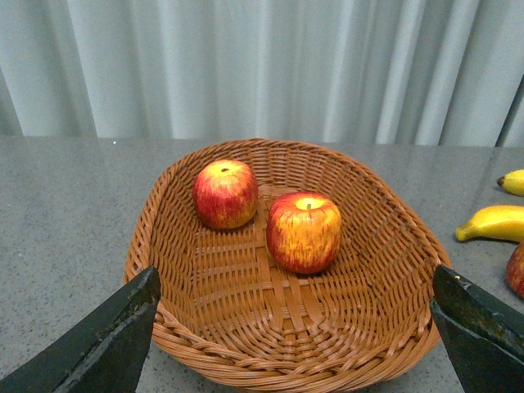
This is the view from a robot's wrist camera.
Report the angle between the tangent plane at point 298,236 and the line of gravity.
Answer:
20°
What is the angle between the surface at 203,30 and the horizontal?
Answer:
90°
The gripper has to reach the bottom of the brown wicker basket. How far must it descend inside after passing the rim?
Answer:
5.6 centimeters
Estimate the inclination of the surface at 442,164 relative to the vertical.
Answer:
90°
